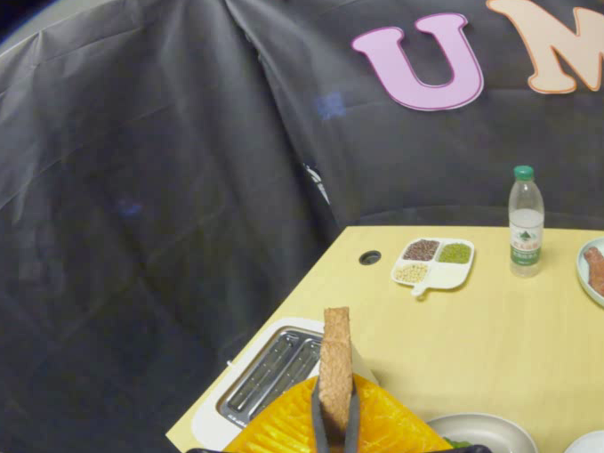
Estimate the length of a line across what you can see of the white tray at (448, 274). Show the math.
Physical size ≈ 16.4 cm
Edge pixels: (392, 267), (471, 267)
Apparent size = 471 - 392 = 79 px
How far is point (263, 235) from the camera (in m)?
0.846
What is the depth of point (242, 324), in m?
0.834
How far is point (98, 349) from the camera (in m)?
0.501
